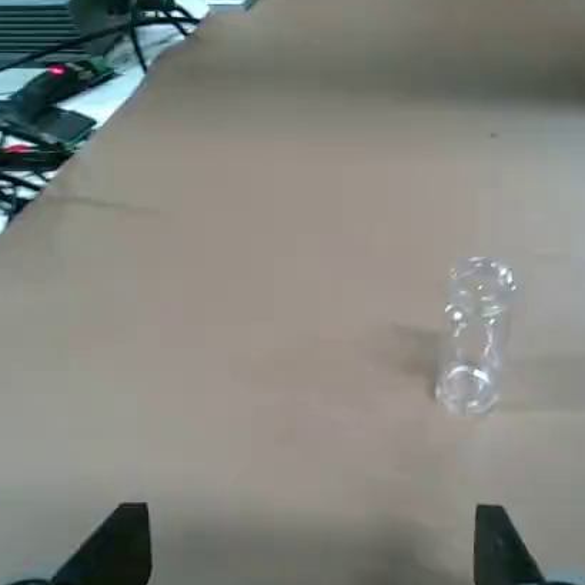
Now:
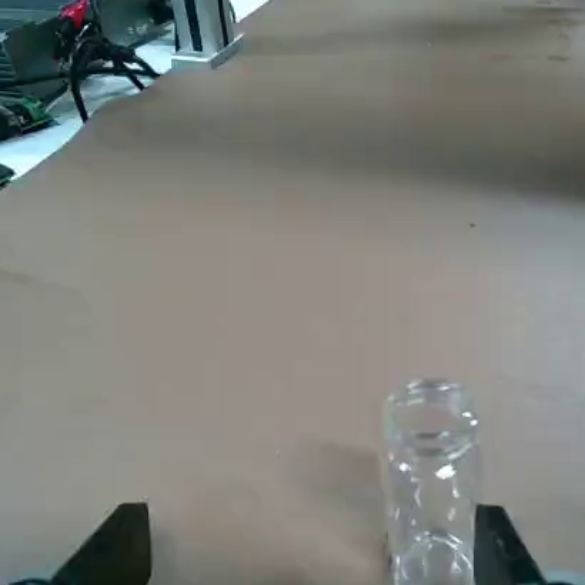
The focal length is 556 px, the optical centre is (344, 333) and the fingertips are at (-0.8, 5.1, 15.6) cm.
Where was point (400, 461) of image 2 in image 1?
[455, 310]
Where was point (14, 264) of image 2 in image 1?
[120, 196]
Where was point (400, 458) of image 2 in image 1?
[455, 308]
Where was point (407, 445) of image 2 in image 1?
[461, 300]
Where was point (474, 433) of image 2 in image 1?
[511, 298]
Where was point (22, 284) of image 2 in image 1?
[130, 211]
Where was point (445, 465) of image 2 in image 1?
[487, 319]
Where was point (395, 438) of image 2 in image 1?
[455, 295]
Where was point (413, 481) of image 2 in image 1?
[462, 326]
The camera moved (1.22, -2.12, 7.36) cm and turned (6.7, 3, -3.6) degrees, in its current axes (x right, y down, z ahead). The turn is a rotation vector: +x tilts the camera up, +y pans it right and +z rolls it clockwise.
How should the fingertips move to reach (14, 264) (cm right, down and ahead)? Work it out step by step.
Same point in image 1: (120, 196)
Lens distortion: small
Without the rotation = (120, 196) rotated by (-6.7, -3, 3.6) degrees = (98, 246)
Disparity in x = 98 - 14 = 84 px
Pixels from centre = 98 - 344 = -246 px
Depth = (focal length * move right - pixels from centre * move ahead) / disparity = (556 * 1.22 - (-246) * 7.36) / 84 = (678.32 - (-1810.56)) / 84 = 2488.88 / 84 = 29.6 cm
Right of the camera: about -17.8 cm
Down from the camera: about -3.7 cm
From the fingertips = (right, down, depth) - fingertips = (-17.8, -3.7, 29.6) - (-0.8, 5.1, 15.6) = (-17.0, -8.8, 14.0) cm
Would the fingertips close on that exact spot? no
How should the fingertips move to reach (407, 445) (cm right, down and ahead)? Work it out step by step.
Same point in image 1: (461, 300)
Lens distortion: small
Without the rotation = (461, 300) rotated by (-6.7, -3, 3.6) degrees = (431, 372)
Disparity in y = 372 - 445 = -73 px
Pixels from centre = 372 - 333 = 39 px
Depth = (focal length * move down - pixels from centre * move ahead) / disparity = (556 * (-2.12) - 39 * 7.36) / (-73) = (-1178.72 - 287.04) / (-73) = -1465.76 / (-73) = 20.1 cm
Right of the camera = (x - centre x) * depth / focal length = (407 - 344) * 20.1 / 556 = 2.3 cm
Down from the camera = (y - centre y) * depth / focal length = (445 - 333) * 20.1 / 556 = 4.0 cm
From the fingertips = (right, down, depth) - fingertips = (2.3, 4.0, 20.1) - (-0.8, 5.1, 15.6) = (3.1, -1.1, 4.5) cm
Would the fingertips close on that exact spot? no
